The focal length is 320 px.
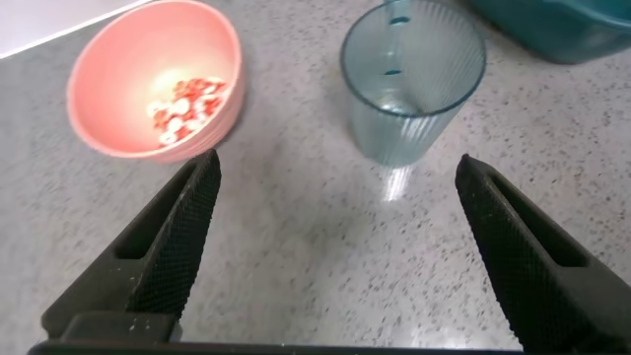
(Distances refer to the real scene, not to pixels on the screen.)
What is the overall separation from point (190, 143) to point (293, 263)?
0.127 meters

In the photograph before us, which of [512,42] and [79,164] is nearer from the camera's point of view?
[512,42]

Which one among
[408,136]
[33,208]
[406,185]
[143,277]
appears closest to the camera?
[143,277]

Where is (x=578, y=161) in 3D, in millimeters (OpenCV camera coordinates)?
(219, -12, 257)

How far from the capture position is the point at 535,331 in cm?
7.6

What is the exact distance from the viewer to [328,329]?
0.247 meters

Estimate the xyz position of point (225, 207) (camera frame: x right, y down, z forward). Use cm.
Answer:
(-7.7, 2.8, 29.0)

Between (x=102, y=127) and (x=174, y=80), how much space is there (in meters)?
0.086

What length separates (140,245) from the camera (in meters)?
0.080

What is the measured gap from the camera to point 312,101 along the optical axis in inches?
12.19

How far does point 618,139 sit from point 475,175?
0.249 meters

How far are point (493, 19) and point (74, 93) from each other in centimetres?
37.3

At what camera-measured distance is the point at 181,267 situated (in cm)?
8.8

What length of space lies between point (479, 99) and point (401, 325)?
0.675 feet

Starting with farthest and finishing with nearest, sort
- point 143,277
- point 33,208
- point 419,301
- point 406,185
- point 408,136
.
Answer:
1. point 33,208
2. point 406,185
3. point 419,301
4. point 408,136
5. point 143,277

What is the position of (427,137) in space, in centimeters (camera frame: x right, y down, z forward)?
(8.1, -2.7, 21.7)

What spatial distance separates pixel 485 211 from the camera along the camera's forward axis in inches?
3.93

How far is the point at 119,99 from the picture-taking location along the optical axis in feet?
0.961

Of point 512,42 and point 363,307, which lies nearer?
point 363,307

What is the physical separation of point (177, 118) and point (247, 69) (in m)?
0.088

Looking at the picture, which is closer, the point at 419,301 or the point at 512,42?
the point at 419,301

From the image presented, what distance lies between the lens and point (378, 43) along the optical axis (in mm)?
228

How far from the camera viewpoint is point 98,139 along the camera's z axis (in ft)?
0.822
